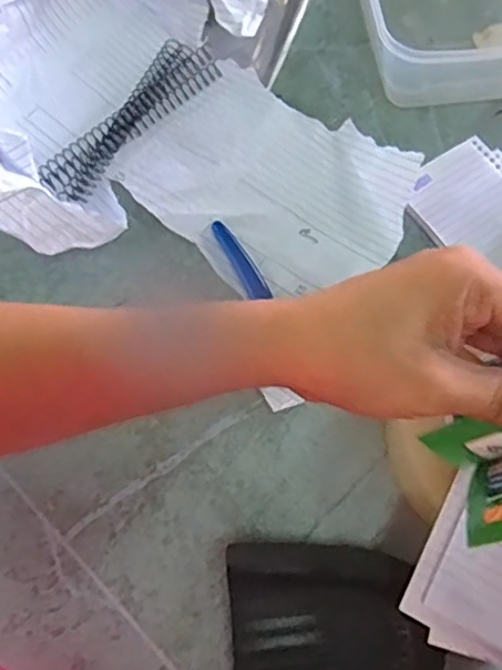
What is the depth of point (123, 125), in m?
0.45
